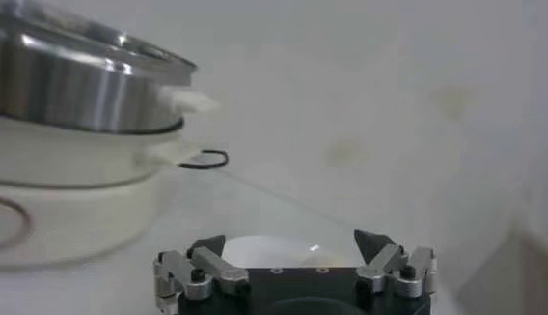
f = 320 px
How far does the spot at 534,243 lie from the point of view of this shot?
A. 0.417 m
B. 0.977 m
C. 1.495 m
D. 0.639 m
D.
How far from the camera would you say the spot at 330,165 is?
A. 0.391 m
B. 0.690 m
B.
What's the depth to the spot at 373,53?
A. 0.643 m
B. 1.132 m
A.
Give me the depth of the spot at 65,272.
A. 0.145 m
B. 0.033 m
C. 0.307 m
D. 0.069 m
C.
From the viewpoint of this shot, is the spot at 333,185 under 0.55 m away?
A. No
B. Yes
A.
What is the distance between the camera and the spot at 294,36?
A. 0.661 m
B. 0.983 m
A.
